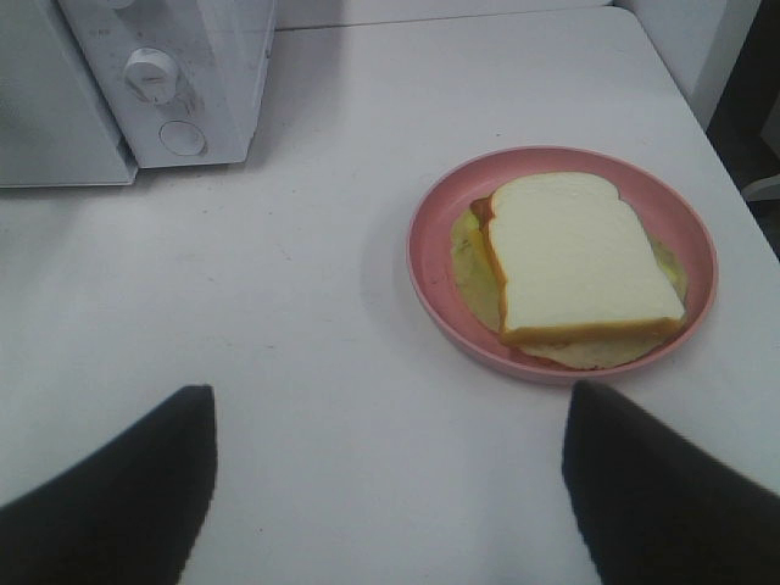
gripper tip distance to the sandwich at pixel (578, 274) (mm):
290
